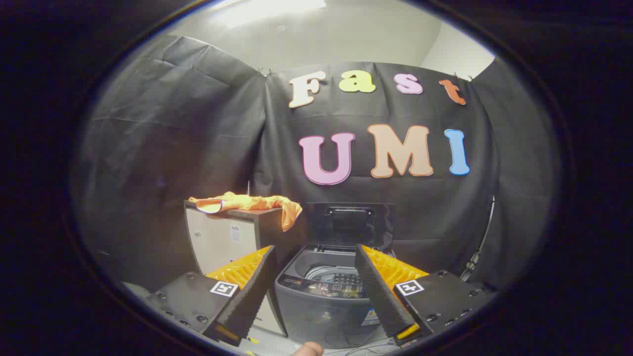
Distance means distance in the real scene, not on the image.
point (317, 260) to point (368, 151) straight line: 24.1 inches.
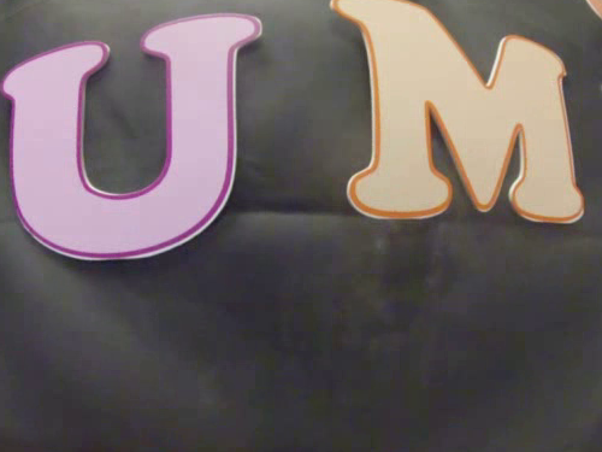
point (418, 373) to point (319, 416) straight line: 4.8 inches.
